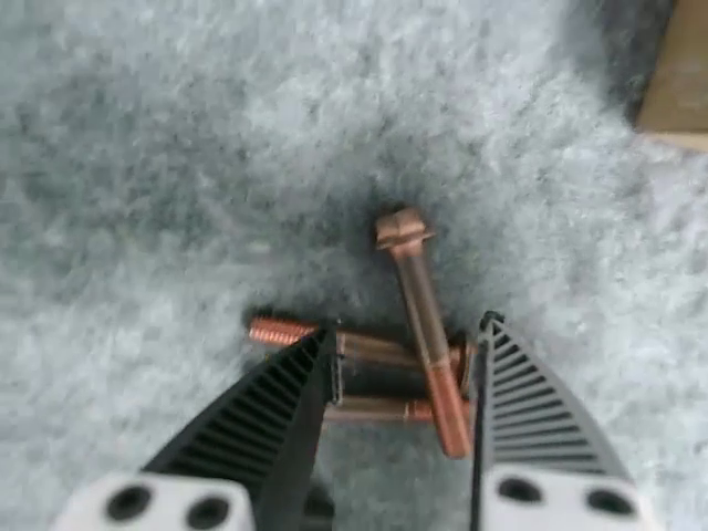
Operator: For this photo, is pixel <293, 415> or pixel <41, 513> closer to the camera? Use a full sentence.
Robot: Looking at pixel <293, 415> and pixel <41, 513>, the camera sits closer to pixel <293, 415>.
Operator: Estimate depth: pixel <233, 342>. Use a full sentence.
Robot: Pixel <233, 342> lies at roughly 15.7 centimetres from the camera.
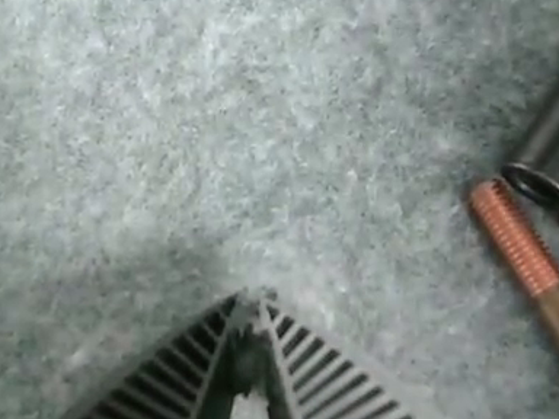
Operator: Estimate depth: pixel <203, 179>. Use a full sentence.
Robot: Pixel <203, 179> lies at roughly 16.1 centimetres from the camera.
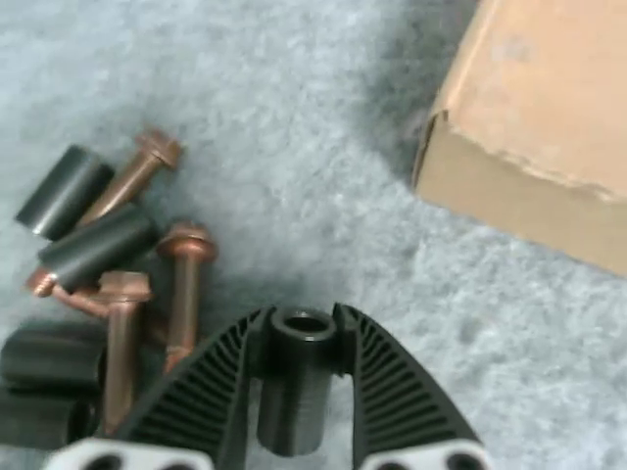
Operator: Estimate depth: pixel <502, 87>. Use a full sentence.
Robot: Pixel <502, 87> lies at roughly 17.1 centimetres from the camera.
